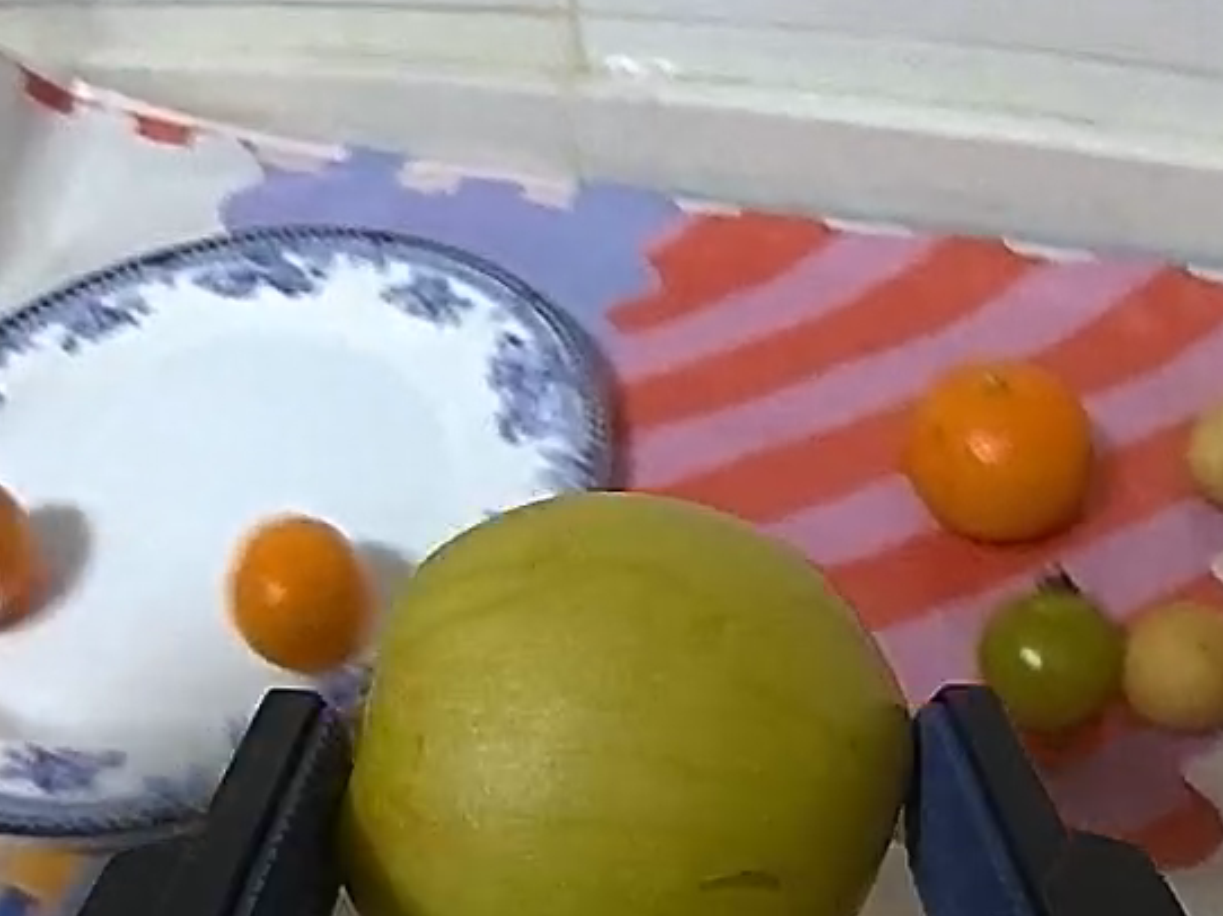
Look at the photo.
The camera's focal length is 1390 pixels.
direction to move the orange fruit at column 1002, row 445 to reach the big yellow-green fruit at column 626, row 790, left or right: left
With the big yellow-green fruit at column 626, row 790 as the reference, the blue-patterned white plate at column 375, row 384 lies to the left in the picture.
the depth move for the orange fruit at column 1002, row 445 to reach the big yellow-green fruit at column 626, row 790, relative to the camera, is closer
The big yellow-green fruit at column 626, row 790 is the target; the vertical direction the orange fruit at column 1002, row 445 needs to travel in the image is down.
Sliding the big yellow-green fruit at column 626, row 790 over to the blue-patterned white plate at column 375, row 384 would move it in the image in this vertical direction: up.
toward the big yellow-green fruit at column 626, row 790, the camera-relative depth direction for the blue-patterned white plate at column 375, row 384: closer
